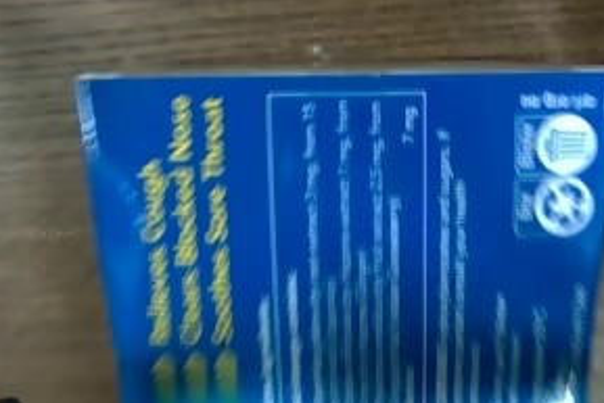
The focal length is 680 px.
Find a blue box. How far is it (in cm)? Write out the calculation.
Position in the image: (350, 220)
Endpoints: (112, 322), (593, 316)
Size in the image = sqrt((593 - 112)^2 + (322 - 316)^2) = 481 px
Real size ≈ 7.2 cm
Distance from the camera = focal length * real size / size in the image = 680 * 7.2 / 481 = 10.2 cm
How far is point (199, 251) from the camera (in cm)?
9.9
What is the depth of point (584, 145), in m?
0.097
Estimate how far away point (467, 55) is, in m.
0.129
